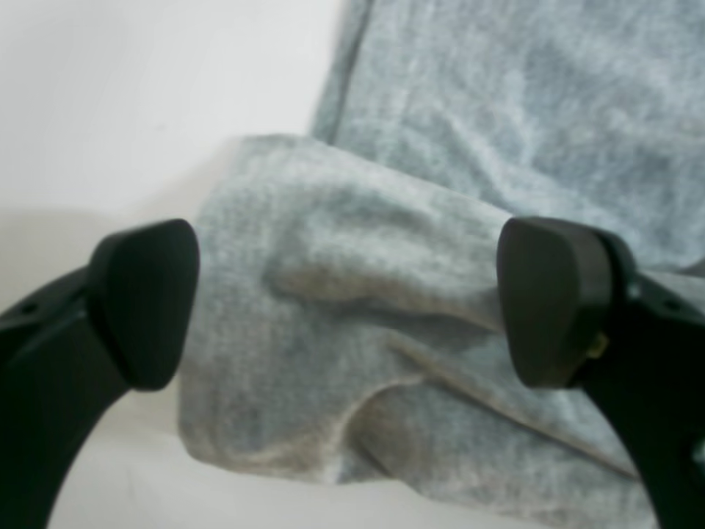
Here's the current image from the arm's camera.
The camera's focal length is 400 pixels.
If I'm looking through this camera, how far away is point (463, 93)? No need to be exact.
=> About 6 inches
Figure out whether point (528, 203) or point (567, 245) is nearer the camera.
=> Point (567, 245)
Checking: how far is point (374, 172) from my camera right now? No need to be exact.
=> About 6 inches
What is the depth value of point (432, 195)? No need to be exact.
=> About 6 inches
Looking at this photo, what's the depth of point (442, 132)? No need to be exact.
=> About 6 inches
